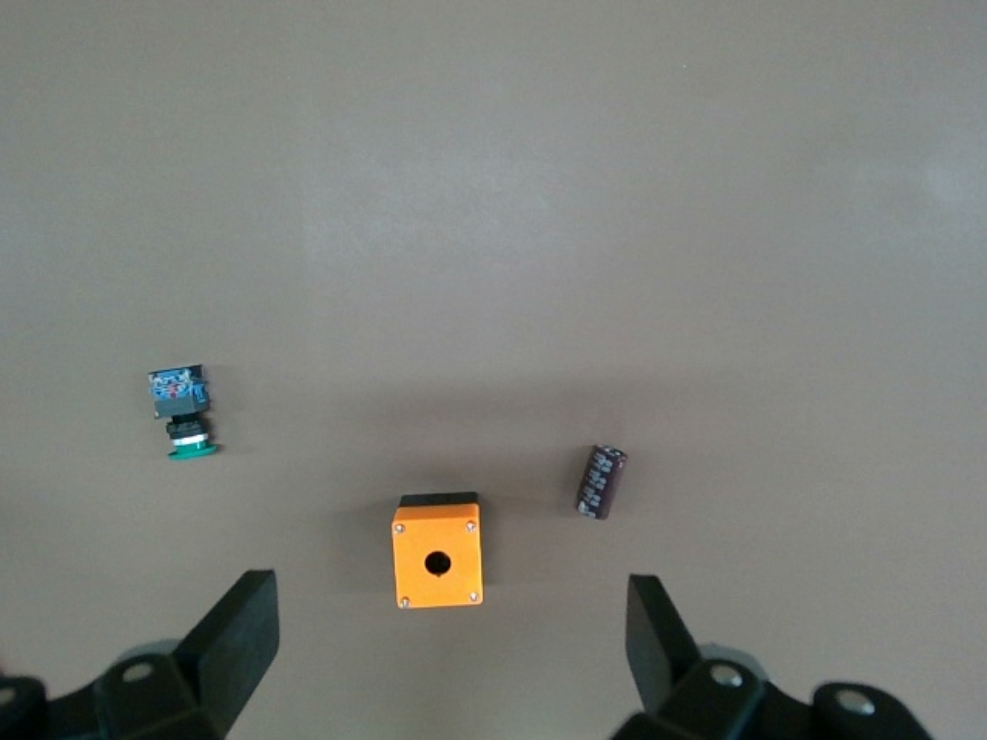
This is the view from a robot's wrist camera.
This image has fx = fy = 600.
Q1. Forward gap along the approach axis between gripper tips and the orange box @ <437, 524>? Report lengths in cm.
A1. 32.0cm

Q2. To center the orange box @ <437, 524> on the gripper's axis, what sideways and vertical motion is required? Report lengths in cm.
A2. Left by 3.6cm, down by 10.4cm

